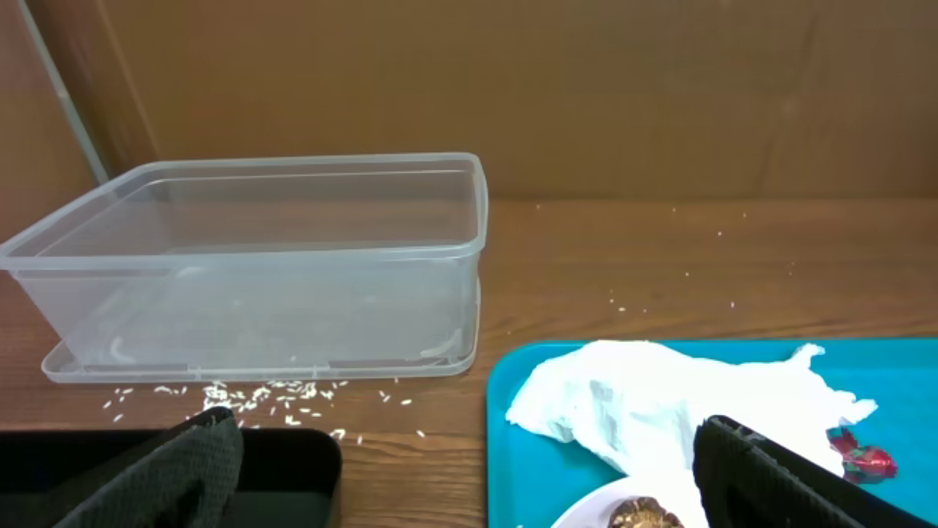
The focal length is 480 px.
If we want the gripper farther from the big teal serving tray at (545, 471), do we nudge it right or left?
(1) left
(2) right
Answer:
(1) left
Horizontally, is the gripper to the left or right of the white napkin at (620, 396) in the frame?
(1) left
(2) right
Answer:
(1) left
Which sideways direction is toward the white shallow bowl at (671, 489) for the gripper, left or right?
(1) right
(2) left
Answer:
(1) right
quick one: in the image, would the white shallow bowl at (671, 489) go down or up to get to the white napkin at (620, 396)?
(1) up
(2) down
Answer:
(1) up
